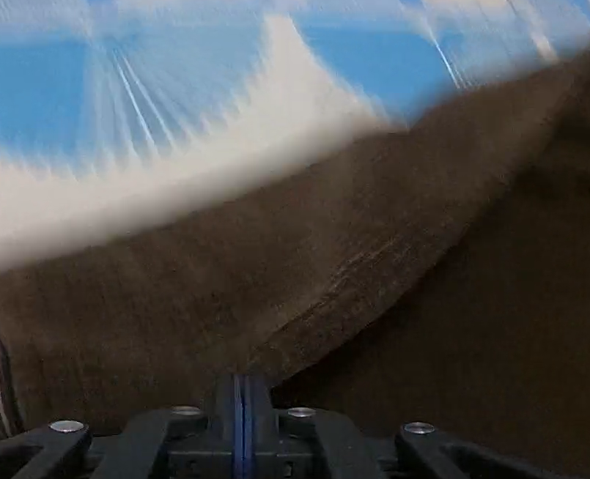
the point at (266, 126) observed depth: 15.4 inches
camera depth of the point at (221, 39): 17.0 inches
the point at (342, 99) depth from viewpoint: 16.6 inches
the point at (113, 13) vs the point at (20, 143) depth delta: 3.2 inches
closer to viewer the point at (166, 167) vs the point at (275, 471): the point at (275, 471)
estimated 3D distance, the point at (221, 39) to the point at (113, 13): 3.9 inches
the point at (166, 167) / the point at (266, 126) distance: 3.2 inches
